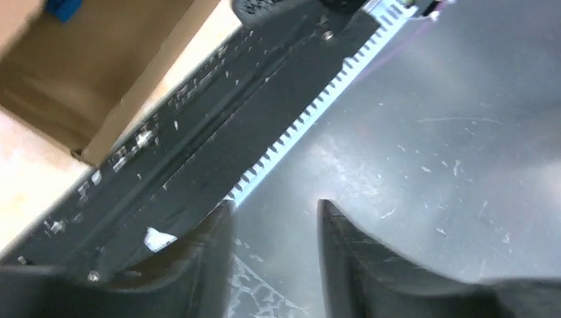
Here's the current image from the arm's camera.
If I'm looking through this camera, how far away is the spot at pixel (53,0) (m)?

Approx. 0.362 m.

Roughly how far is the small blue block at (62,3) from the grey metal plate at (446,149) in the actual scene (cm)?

Approx. 43.9 cm.

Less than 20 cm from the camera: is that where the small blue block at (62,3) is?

Nope.

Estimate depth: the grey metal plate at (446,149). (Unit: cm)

Approx. 38.8 cm.

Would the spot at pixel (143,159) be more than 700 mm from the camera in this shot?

Nope.

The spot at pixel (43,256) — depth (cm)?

Approx. 33.0 cm.

